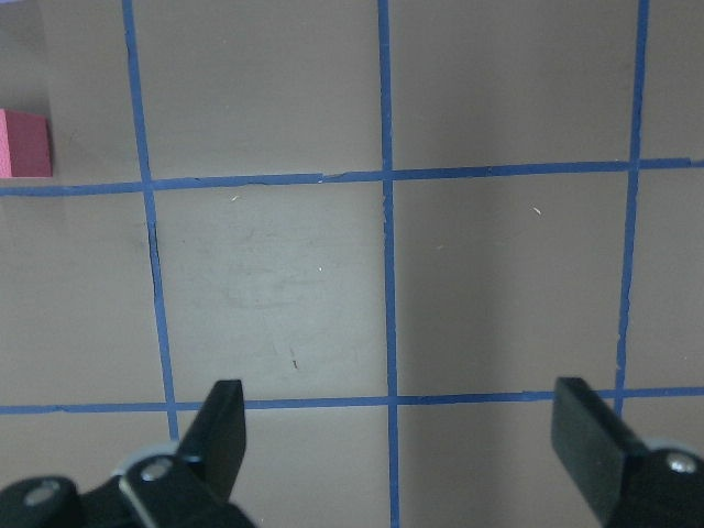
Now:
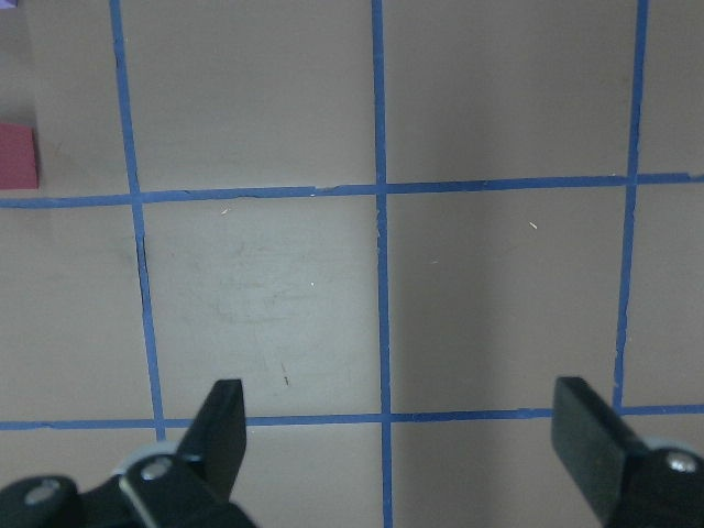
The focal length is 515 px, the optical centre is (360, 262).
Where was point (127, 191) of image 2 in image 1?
[138, 179]
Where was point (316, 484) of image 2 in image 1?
[324, 466]
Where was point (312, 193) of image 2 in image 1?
[320, 179]
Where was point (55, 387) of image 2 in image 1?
[69, 372]
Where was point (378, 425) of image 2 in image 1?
[385, 407]
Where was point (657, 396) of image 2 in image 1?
[659, 379]
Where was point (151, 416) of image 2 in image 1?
[162, 399]
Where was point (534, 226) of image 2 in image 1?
[537, 211]
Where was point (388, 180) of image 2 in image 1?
[395, 167]
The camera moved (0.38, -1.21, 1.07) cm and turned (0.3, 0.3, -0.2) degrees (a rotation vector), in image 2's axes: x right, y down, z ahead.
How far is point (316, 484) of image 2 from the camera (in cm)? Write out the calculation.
Match in image 1: (324, 466)
Lens distortion: small
Corrected for the turn = (324, 466) rotated by (-0.3, -0.3, 0.2) degrees = (320, 469)
Disparity in y = 469 − 484 = -15 px
Pixels from centre = 469 − 262 = 207 px
Depth = (focal length × move down − pixels from centre × move ahead) / disparity = (515 × (-1.21) − 207 × 1.07) / (-15) = (-623.15 − 221.49) / (-15) = -844.64 / (-15) = 56.3 cm
